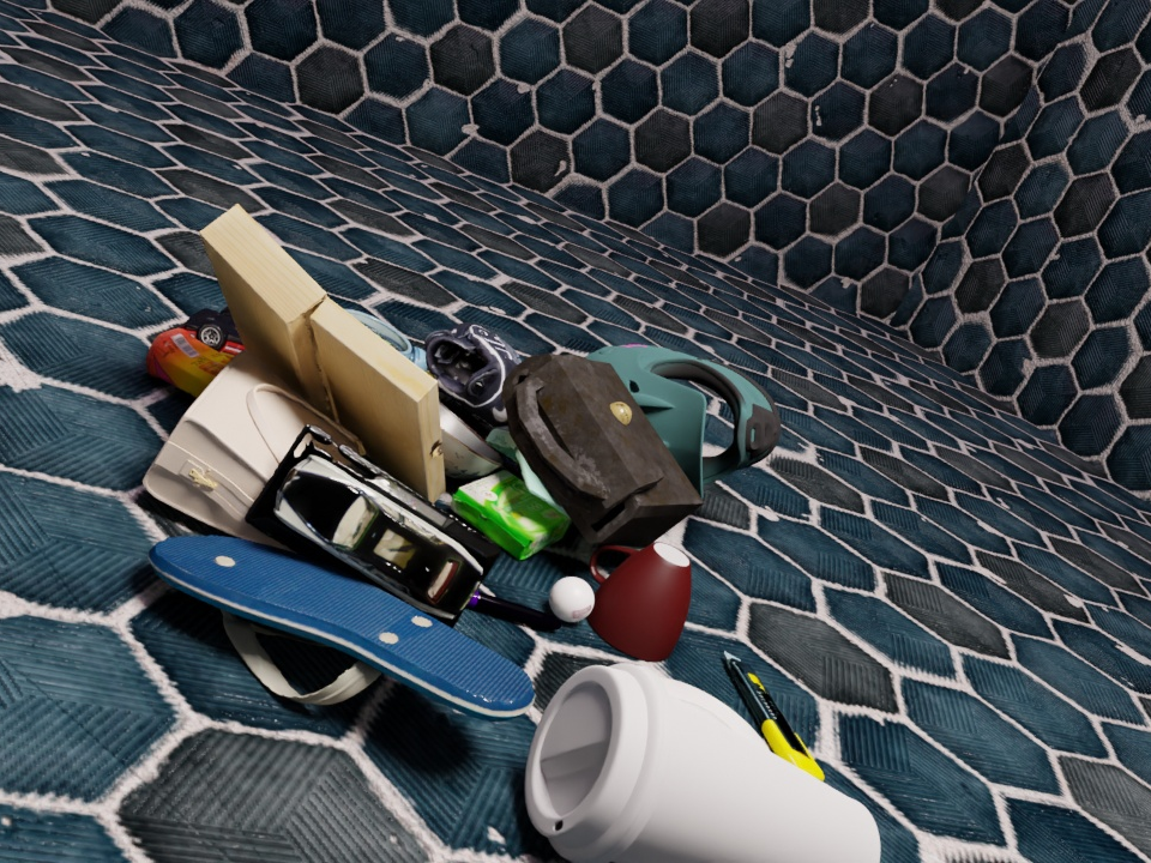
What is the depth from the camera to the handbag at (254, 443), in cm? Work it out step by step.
Edge pixels: (298, 395), (198, 522)
True size across the line of sight ≈ 13.9 cm
Size in pixels = sqrt((298 - 198)^2 + (522 - 395)^2) = 162 px
Focal length ≈ 1100 px
Depth = focal length * true size / size in pixels = 1100 * 13.9 / 162 = 94.4 cm
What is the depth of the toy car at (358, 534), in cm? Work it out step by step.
Edge pixels: (276, 469), (477, 592)
True size across the line of sight ≈ 18.0 cm
Size in pixels = sqrt((477 - 276)^2 + (592 - 469)^2) = 236 px
Depth = focal length * true size / size in pixels = 1100 * 18.0 / 236 = 83.9 cm
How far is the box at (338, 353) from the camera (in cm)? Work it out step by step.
Edge pixels: (205, 242), (441, 454)
True size across the line of sight ≈ 29.1 cm
Size in pixels = sqrt((441 - 205)^2 + (454 - 242)^2) = 317 px
Depth = focal length * true size / size in pixels = 1100 * 29.1 / 317 = 101.0 cm
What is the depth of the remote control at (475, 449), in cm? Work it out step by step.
Edge pixels: (439, 413), (516, 469)
True size across the line of sight ≈ 10.9 cm
Size in pixels = sqrt((516 - 439)^2 + (469 - 413)^2) = 95 px
Depth = focal length * true size / size in pixels = 1100 * 10.9 / 95 = 126.2 cm
